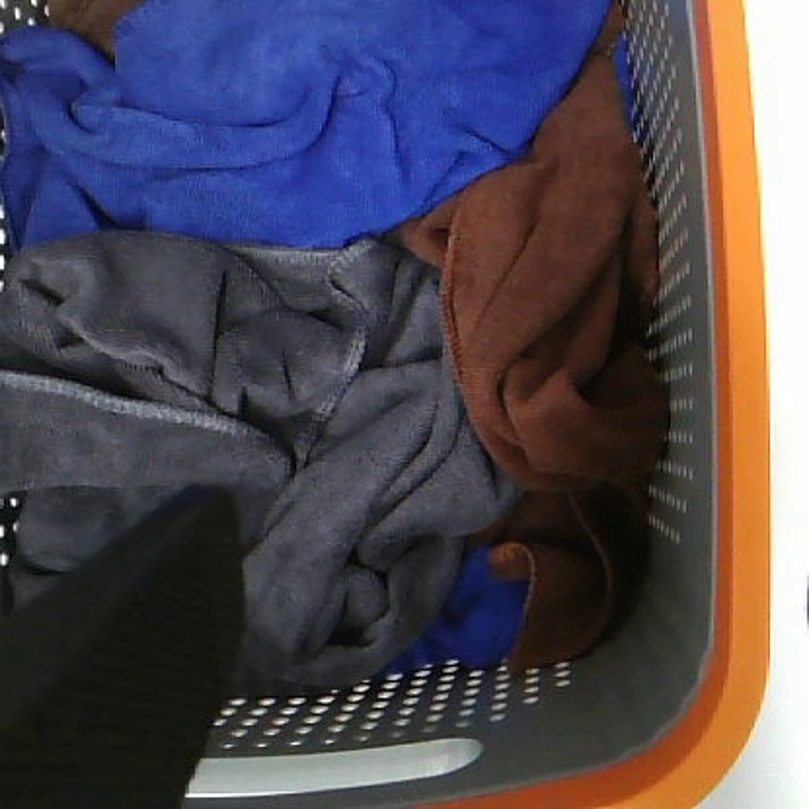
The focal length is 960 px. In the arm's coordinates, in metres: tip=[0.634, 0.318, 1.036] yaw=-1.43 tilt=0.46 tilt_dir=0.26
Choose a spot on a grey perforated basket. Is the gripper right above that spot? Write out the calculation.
Grey perforated basket: at (443, 731)
Going straight down, the gripper lands at: (544, 454)
Gap right in the picture ≈ -0.030 m
Gap up in the picture ≈ -0.083 m
Picture right, in the arm's axes = (cos(yaw), sin(yaw)) = (cos(-1.43), sin(-1.43)) = (0.140, -0.990)
Picture up, in the arm's axes = (-sin(yaw), cos(yaw)) = (0.990, 0.140)
Move = gap right * picture right + gap up * picture up = -0.030 * (0.140, -0.990) + (-0.083) * (0.990, 0.140) = (-0.086, 0.018) m
New position = tip + move = (0.634, 0.318) + (-0.086, 0.018) = (0.548, 0.336) m
Distance to move = sqrt((-0.086)^2 + 0.018^2) = 0.088 m
Lined up (within 0.02 m)? 0.088 >= 0.02, so no
